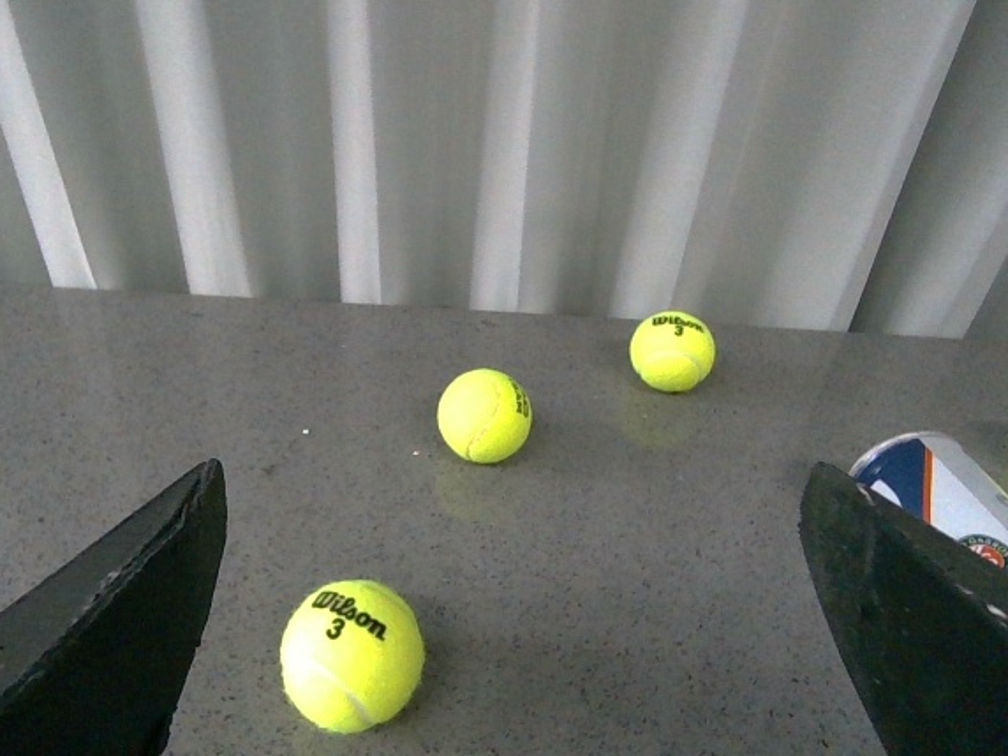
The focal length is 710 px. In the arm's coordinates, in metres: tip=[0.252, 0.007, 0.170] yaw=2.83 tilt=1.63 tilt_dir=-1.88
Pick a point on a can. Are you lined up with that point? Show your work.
Can: at (924, 473)
Where the gripper would land if lowered straight down: below the picture
Offset right in the picture: about 0.247 m
Offset up in the picture: about 0.213 m
Picture right, in the arm's axes = (cos(yaw), sin(yaw)) = (cos(2.83), sin(2.83)) = (-0.952, 0.307)
Picture up, in the arm's axes = (-sin(yaw), cos(yaw)) = (-0.307, -0.952)
Move = offset right * picture right + offset up * picture up = 0.247 * (-0.952, 0.307) + 0.213 * (-0.307, -0.952) = (-0.301, -0.127) m
Target = tip + move = (0.252, 0.007) + (-0.301, -0.127) = (-0.049, -0.120) m
Distance to move = sqrt((-0.301)^2 + (-0.127)^2) = 0.327 m
Lined up (within 0.02 m)? 0.327 >= 0.02, so no
